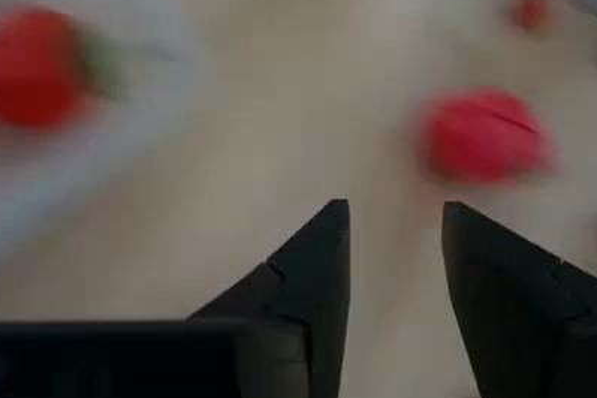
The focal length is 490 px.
In gripper terms, how much left/right and up/down until the tool tip points at the strawberry near (x=14, y=72)? Give it in inches.
left 4 inches, then up 1 inch

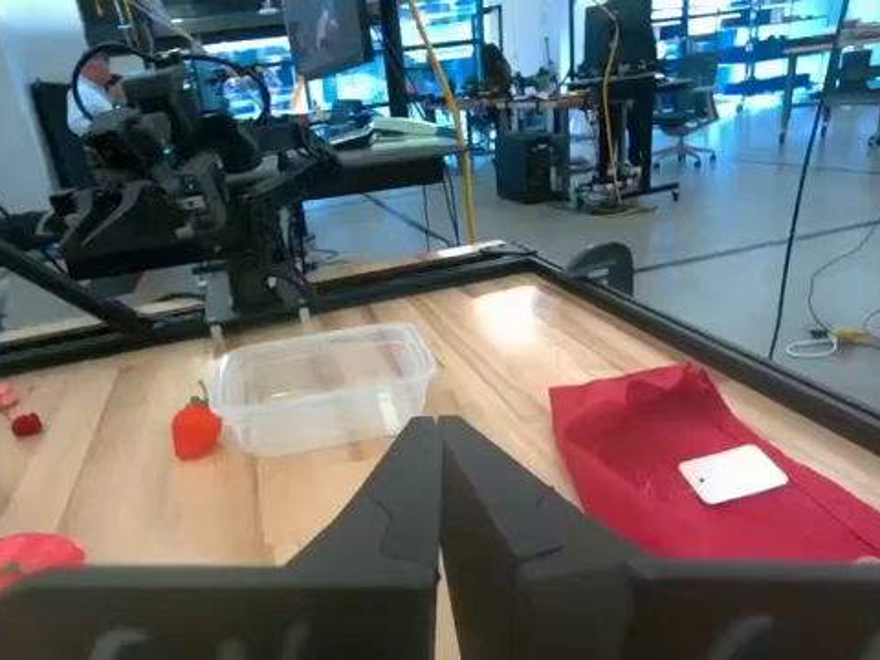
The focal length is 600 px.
In gripper terms, how much left/right and up/down until the tool tip points at the red oval fruit near (x=11, y=558)? Give it in inches.
left 8 inches, then down 7 inches

